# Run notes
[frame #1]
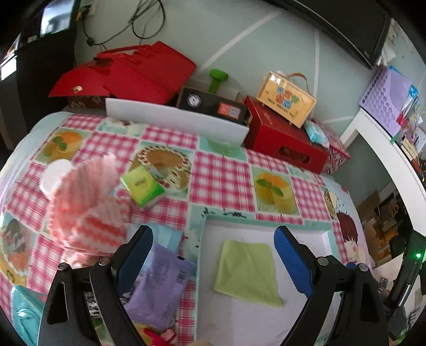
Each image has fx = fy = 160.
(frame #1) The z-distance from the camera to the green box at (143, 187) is 22.5 cm.
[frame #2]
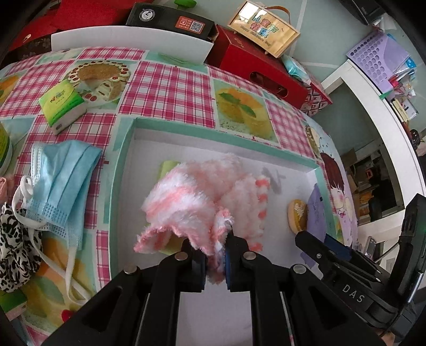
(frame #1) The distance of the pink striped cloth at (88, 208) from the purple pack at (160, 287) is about 11.8 cm.
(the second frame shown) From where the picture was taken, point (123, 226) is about 11.2 cm away.
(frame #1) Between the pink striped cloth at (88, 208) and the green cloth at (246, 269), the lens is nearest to the pink striped cloth.
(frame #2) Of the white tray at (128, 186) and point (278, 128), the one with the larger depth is point (278, 128).
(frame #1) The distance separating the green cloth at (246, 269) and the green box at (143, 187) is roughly 19.2 cm.
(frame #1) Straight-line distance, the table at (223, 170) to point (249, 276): 20.2 cm.
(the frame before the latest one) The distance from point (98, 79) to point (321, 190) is 75.0 cm.
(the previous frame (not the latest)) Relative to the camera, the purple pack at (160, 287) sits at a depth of 14.8 cm.
